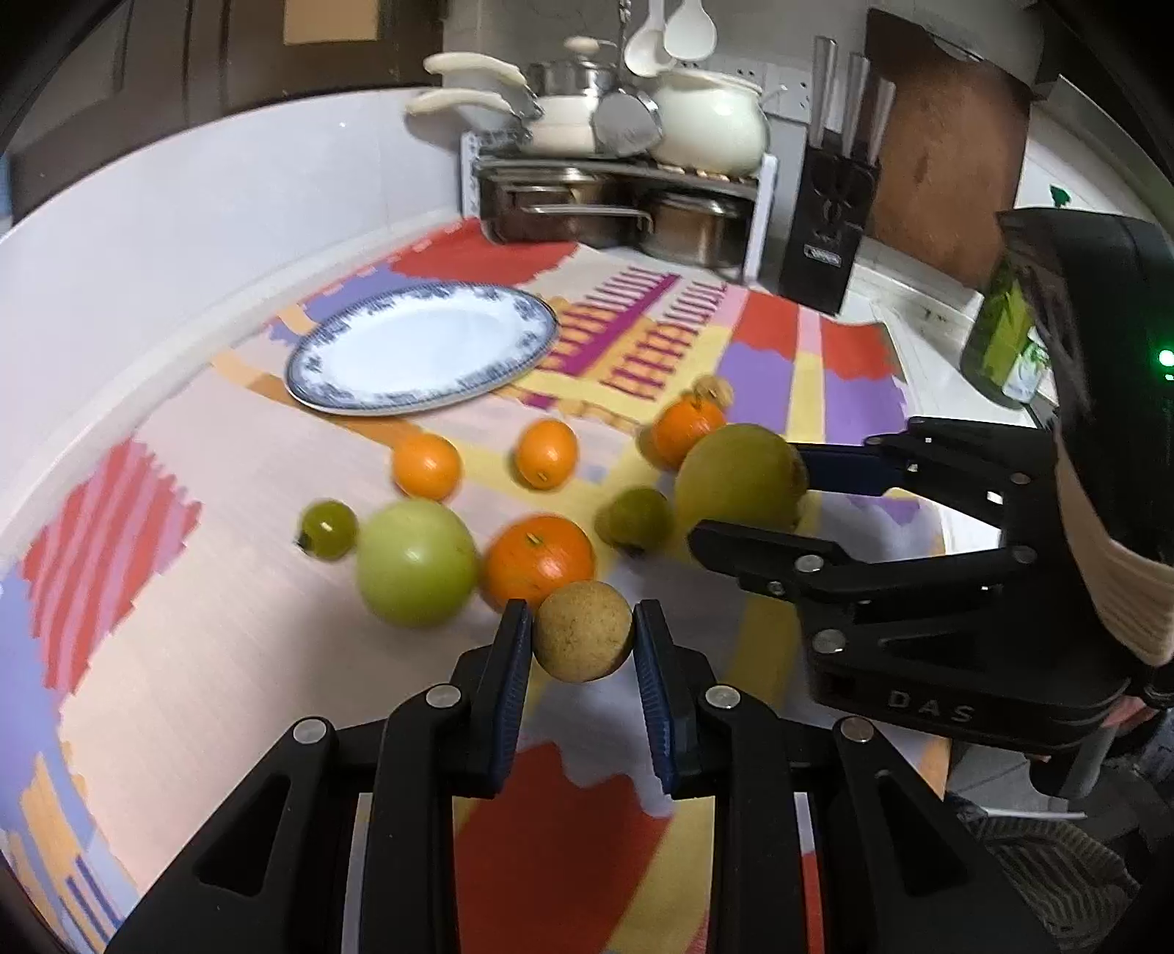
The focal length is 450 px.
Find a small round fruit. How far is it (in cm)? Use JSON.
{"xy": [582, 642], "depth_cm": 10.7}
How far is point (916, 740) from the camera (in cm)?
12.3
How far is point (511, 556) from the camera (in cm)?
15.8
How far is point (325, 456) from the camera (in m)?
0.237
